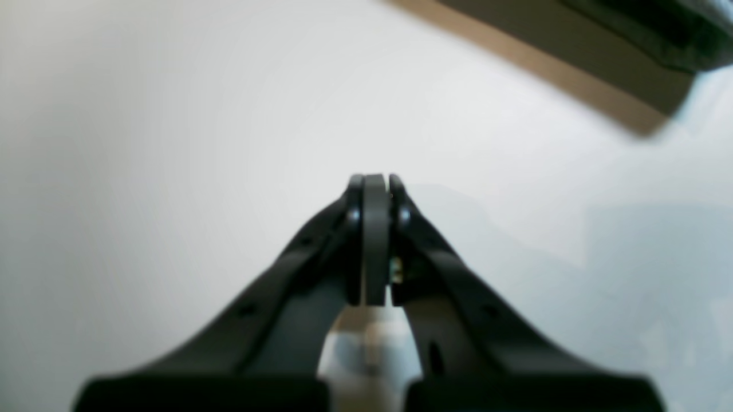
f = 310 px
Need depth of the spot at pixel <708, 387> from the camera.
11.4 cm
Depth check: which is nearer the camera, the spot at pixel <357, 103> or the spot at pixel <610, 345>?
The spot at pixel <610, 345>
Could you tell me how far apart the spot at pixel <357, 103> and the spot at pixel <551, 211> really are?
10.3 cm
